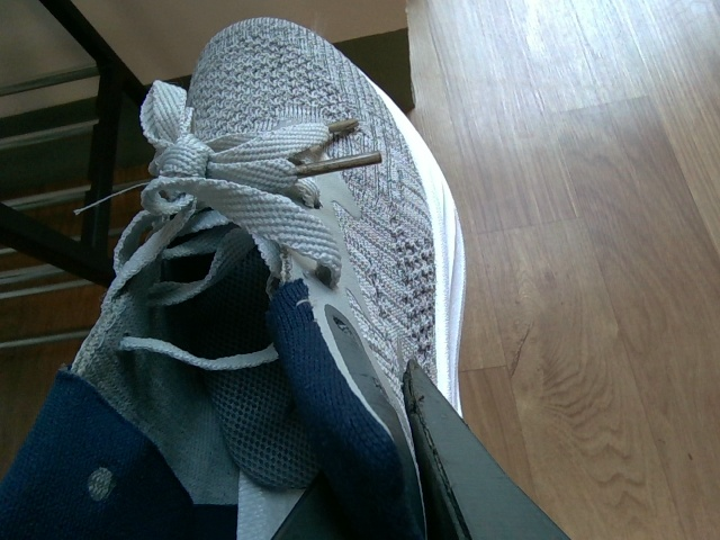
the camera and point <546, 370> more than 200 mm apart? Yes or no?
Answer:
yes
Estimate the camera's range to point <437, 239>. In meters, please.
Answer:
Estimated at 0.136 m.
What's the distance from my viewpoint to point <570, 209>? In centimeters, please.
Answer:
Approximately 51.1 cm.
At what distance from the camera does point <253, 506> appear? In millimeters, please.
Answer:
Roughly 107 mm.
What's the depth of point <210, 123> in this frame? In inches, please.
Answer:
Point <210, 123> sits about 5.6 in away.
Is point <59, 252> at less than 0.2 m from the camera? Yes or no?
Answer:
no
